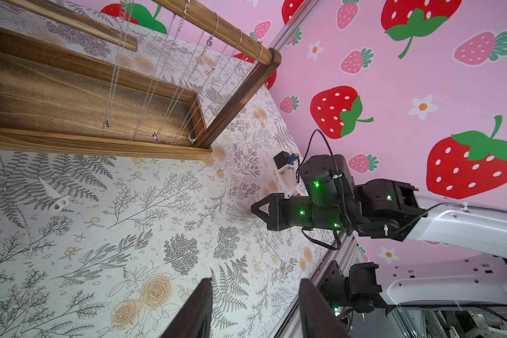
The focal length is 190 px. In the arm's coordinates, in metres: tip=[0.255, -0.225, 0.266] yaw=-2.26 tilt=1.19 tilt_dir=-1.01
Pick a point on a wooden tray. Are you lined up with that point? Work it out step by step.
Wooden tray: at (52, 82)
Spot straight below the gripper: (143, 307)
Error right in the picture ≈ -0.216 m
Error up in the picture ≈ 0.265 m
Picture right, in the arm's axes = (cos(yaw), sin(yaw)) = (cos(-2.26), sin(-2.26)) = (-0.636, -0.772)
Picture up, in the arm's axes = (-sin(yaw), cos(yaw)) = (0.772, -0.636)
Move = error right · picture right + error up · picture up = -0.216 · (-0.636, -0.772) + 0.265 · (0.772, -0.636) = (0.342, -0.002) m
New position = tip + move = (0.255, -0.225) + (0.342, -0.002) = (0.597, -0.227) m
Length of the move = √(0.342² + (-0.002)²) = 0.342 m
Lined up (within 0.02 m)? 0.342 ≥ 0.02, so no
